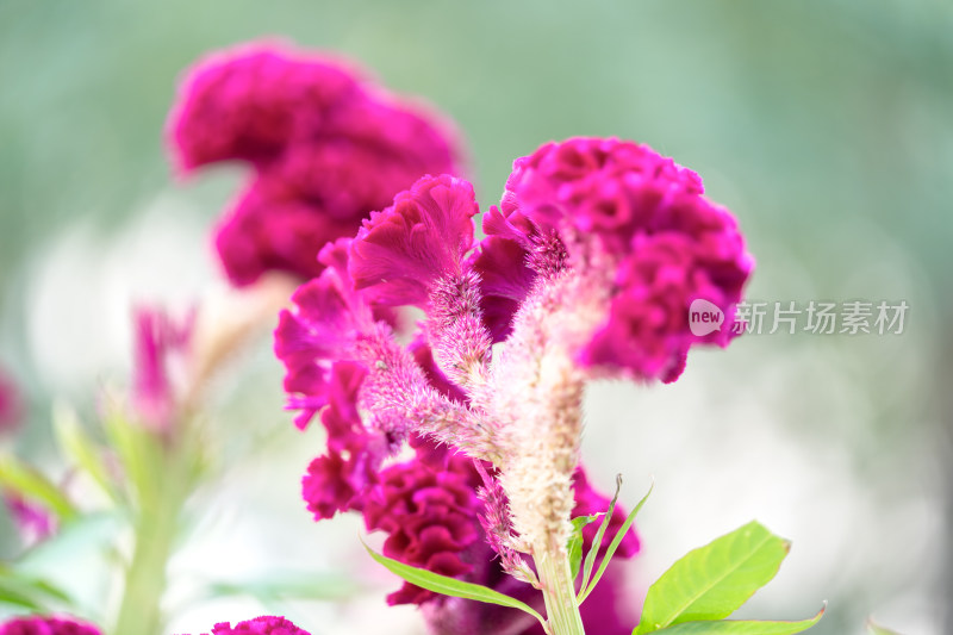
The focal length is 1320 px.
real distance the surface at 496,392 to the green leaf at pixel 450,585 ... 4 centimeters.
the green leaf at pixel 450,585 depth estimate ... 30 centimeters.
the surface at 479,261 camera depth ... 31 centimeters.
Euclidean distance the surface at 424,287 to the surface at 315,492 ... 6 centimeters.
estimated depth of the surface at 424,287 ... 31 centimeters.
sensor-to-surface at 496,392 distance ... 30 centimeters.
